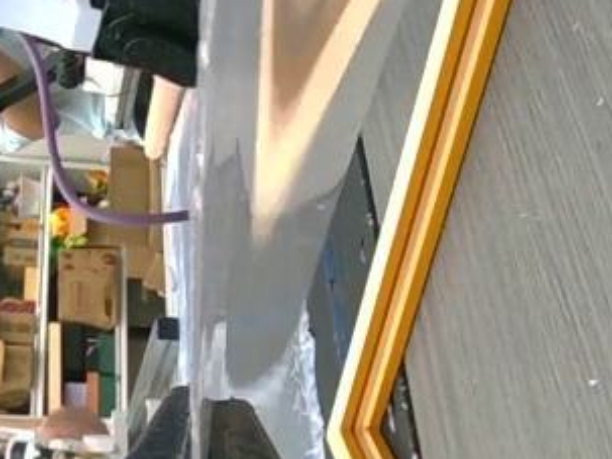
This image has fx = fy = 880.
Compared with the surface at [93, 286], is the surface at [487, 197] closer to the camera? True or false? True
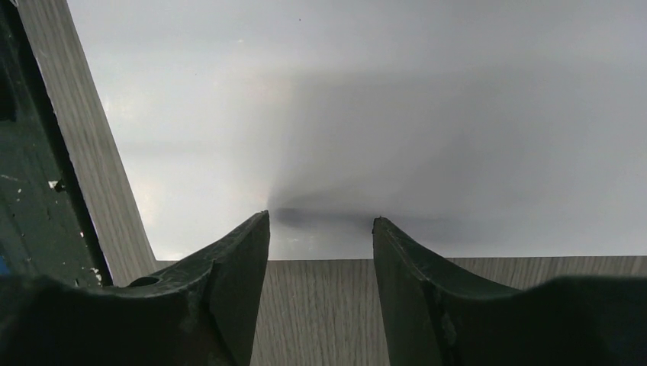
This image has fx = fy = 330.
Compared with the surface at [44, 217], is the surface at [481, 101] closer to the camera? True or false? True
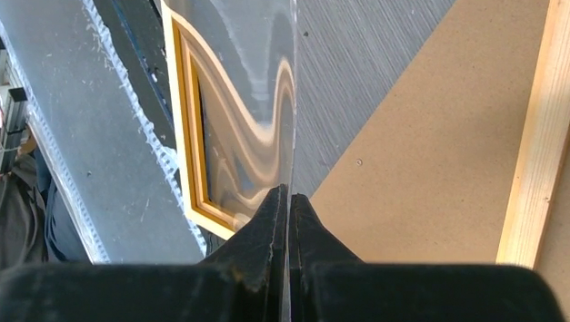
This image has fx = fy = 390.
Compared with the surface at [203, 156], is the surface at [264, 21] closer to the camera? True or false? True
